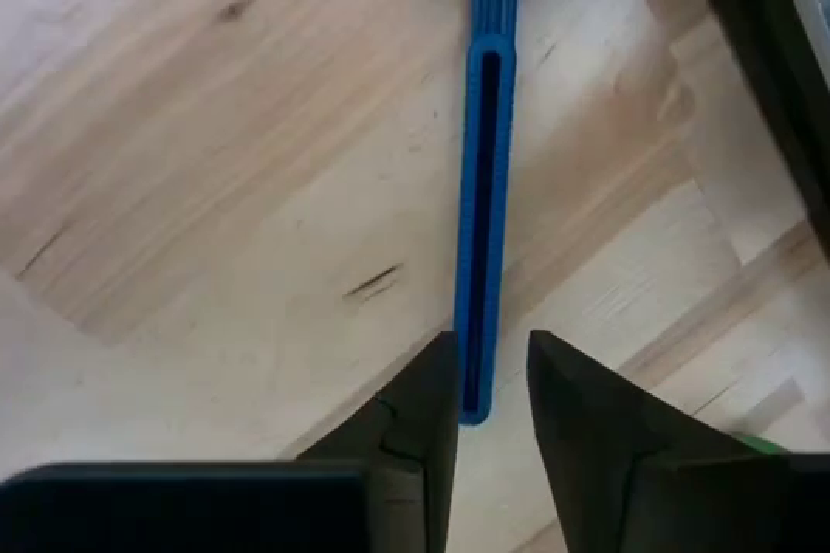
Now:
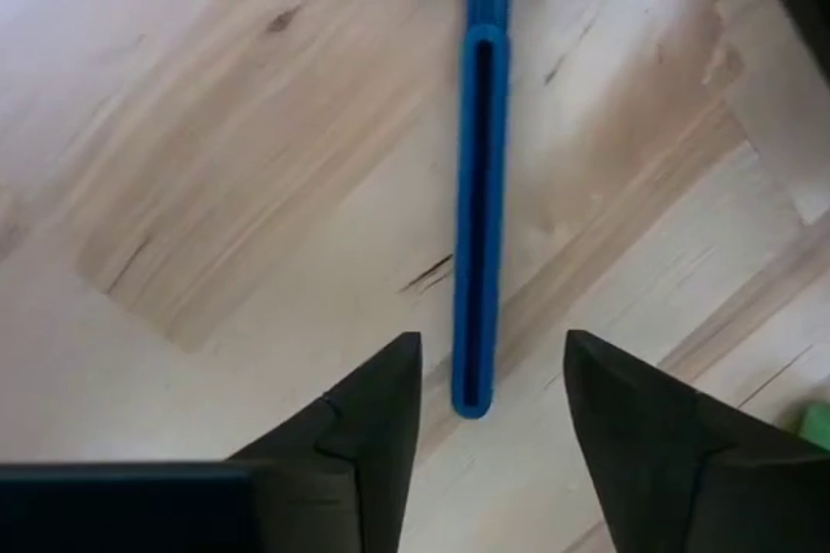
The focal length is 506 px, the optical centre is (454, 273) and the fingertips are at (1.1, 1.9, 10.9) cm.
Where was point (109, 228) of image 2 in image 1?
[24, 208]
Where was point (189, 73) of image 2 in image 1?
[127, 55]
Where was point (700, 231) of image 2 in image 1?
[645, 260]
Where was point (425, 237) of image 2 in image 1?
[372, 245]
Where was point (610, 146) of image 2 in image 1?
[565, 171]
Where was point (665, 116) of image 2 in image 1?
[618, 147]
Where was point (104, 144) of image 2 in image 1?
[26, 117]
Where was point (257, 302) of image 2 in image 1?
[189, 299]
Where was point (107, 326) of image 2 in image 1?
[15, 312]
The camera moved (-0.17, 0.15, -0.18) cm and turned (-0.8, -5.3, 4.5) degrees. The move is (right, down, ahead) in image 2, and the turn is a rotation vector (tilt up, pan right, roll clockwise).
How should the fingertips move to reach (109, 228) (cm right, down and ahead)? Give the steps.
In image 1: (24, 208)
Lens distortion: small
Without the rotation = (24, 208) rotated by (0.8, 5.3, -4.5) degrees = (95, 235)
Parallax in x = 95 − 109 = -14 px
Pixels from centre = 95 − 454 = -359 px
Depth = (focal length × move right − pixels from centre × move ahead) ÷ parallax = (506 × (-0.17) − (-359) × (-0.18)) ÷ (-14) = (-86.02 − 64.62) ÷ (-14) = -150.64 ÷ (-14) = 10.8 cm
Right of the camera = (x − centre x) × depth ÷ focal length = (109 − 454) × 10.8 ÷ 506 = -7.4 cm
Down from the camera = (y − centre y) × depth ÷ focal length = (228 − 273) × 10.8 ÷ 506 = -1.0 cm
Offset = (right, down, depth) − fingertips = (-7.4, -1.0, 10.8) − (1.1, 1.9, 10.9) = (-8.5, -2.9, -0.1) cm
Between the fingers? no
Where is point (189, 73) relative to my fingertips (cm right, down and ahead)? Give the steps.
In image 1: (127, 55)
Lens distortion: small, but there's too little parallax to triangulate reliably
Depth ≈ 10.0 cm
Right of the camera = (x − centre x) × depth ÷ focal length = (189 − 454) × 10.0 ÷ 506 = -5.2 cm
Down from the camera = (y − centre y) × depth ÷ focal length = (73 − 273) × 10.0 ÷ 506 = -4.0 cm
Offset = (right, down, depth) − fingertips = (-5.2, -4.0, 10.0) − (1.1, 1.9, 10.9) = (-6.3, -5.9, -0.9) cm
Between the fingers? no
